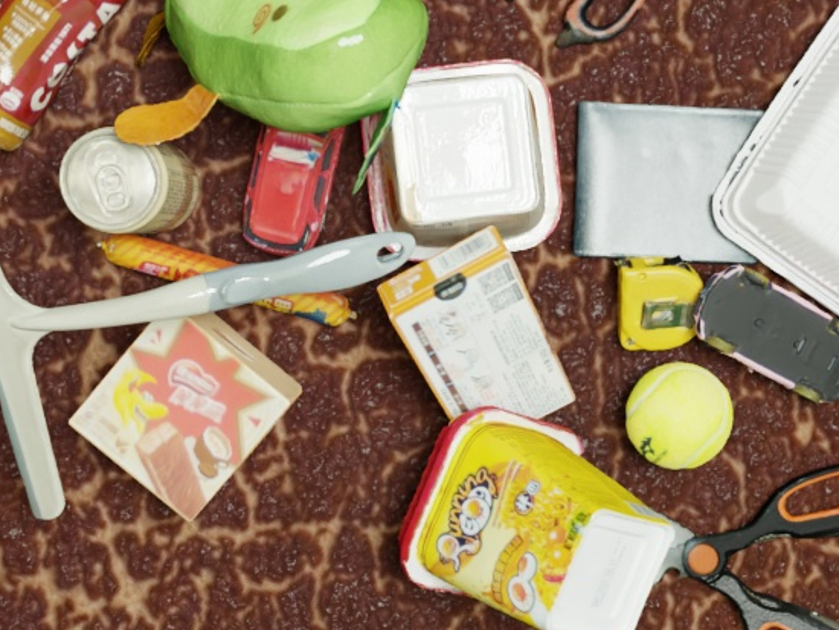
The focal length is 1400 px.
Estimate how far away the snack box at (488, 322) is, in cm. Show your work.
Opposite edges: (451, 246), (537, 418)
True size ≈ 11.2 cm
Size in pixels = √((537 − 451)² + (418 − 246)²) = 192 px
Distance = focal length × true size ÷ size in pixels = 1400 × 11.2 ÷ 192 = 81.7 cm
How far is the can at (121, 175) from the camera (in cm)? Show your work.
Opposite edges: (57, 181), (201, 181)
True size ≈ 8.3 cm
Size in pixels = 201 − 57 = 144 px
Distance = focal length × true size ÷ size in pixels = 1400 × 8.3 ÷ 144 = 80.7 cm
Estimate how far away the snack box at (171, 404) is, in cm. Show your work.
Opposite edges: (243, 338), (129, 475)
True size ≈ 10.7 cm
Size in pixels = √((243 − 129)² + (475 − 338)²) = 178 px
Distance = focal length × true size ÷ size in pixels = 1400 × 10.7 ÷ 178 = 84.2 cm
